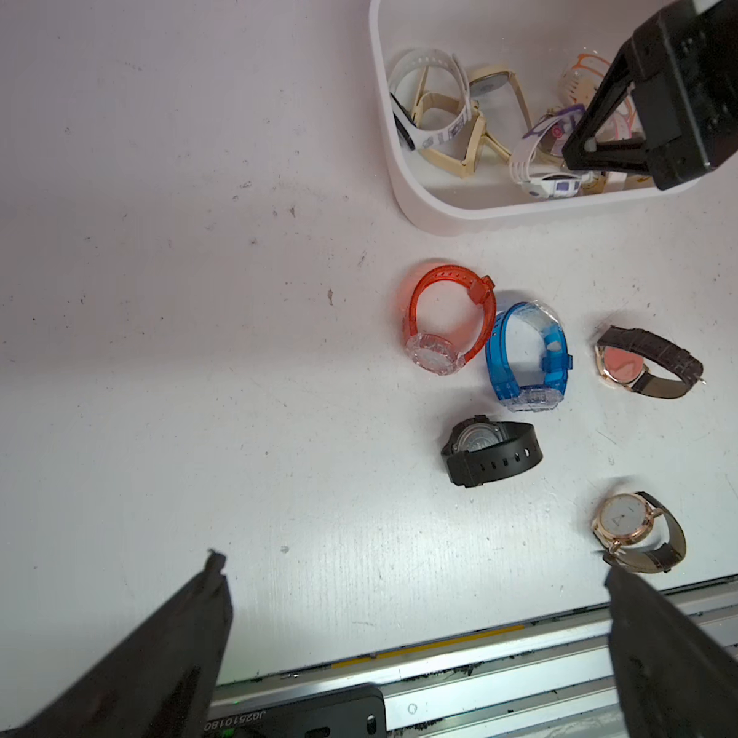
- To push the orange watch seen at (449, 320) closer to the rose-gold watch seen at (639, 531), which way in the camera image should the gripper shove it, left or right?
= right
- After turning the printed photo 360 degrees, which side of the black watch seen at (491, 448) is the rose-gold watch seen at (639, 531) on, right or left?
= right
- When handing tools across in bottom-to-top image order, which of the black watch seen at (491, 448) or the orange watch seen at (449, 320) passes over last?
= the orange watch
